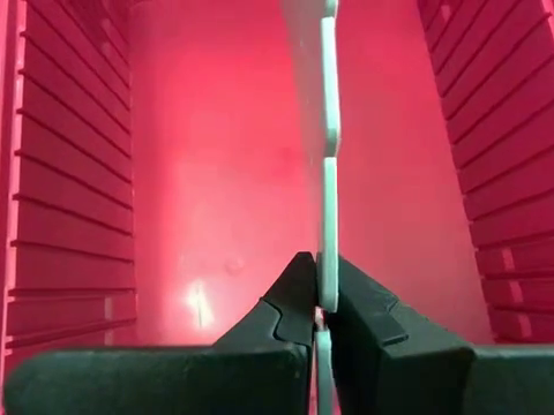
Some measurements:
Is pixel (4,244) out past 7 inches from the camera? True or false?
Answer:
true
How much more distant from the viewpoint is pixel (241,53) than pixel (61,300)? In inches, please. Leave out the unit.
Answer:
7.8
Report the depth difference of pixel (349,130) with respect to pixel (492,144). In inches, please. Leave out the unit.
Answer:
3.1
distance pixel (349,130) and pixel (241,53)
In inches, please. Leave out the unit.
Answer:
6.4
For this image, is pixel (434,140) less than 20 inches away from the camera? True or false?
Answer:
true
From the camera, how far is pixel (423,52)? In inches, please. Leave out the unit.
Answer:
18.5
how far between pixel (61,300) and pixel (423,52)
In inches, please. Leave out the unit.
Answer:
18.7
